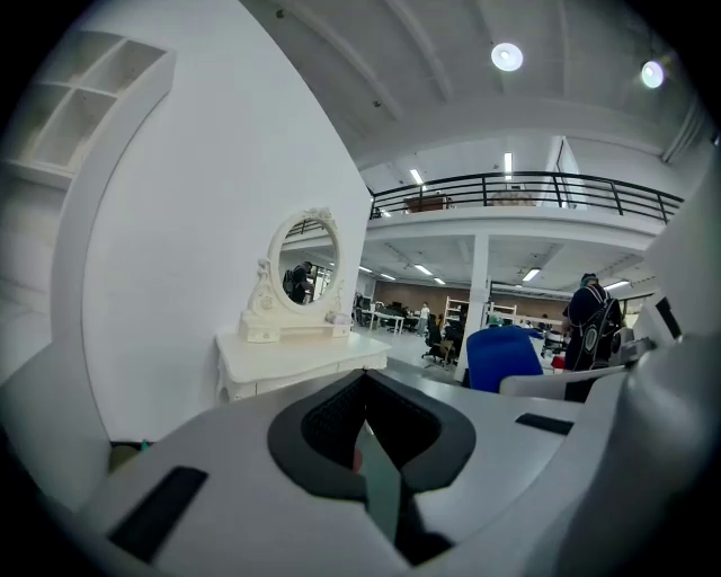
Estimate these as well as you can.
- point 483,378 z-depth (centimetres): 13.0
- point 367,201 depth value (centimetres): 145.7
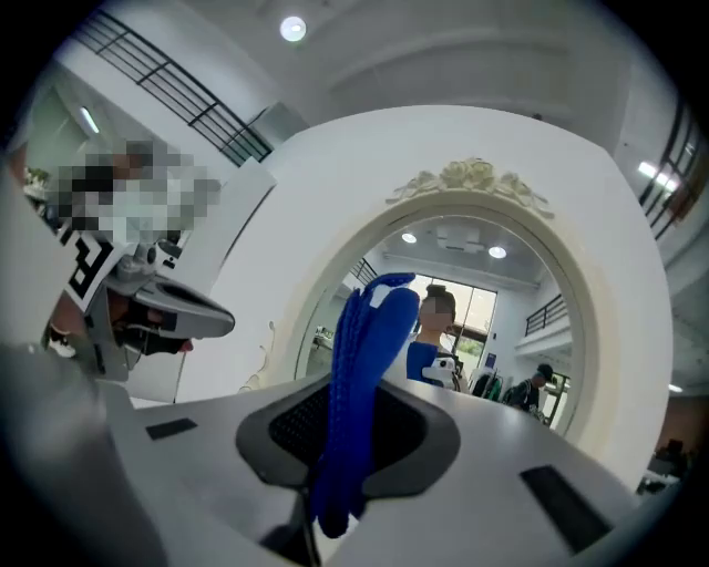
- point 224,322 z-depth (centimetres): 14.4
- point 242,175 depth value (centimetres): 80.1
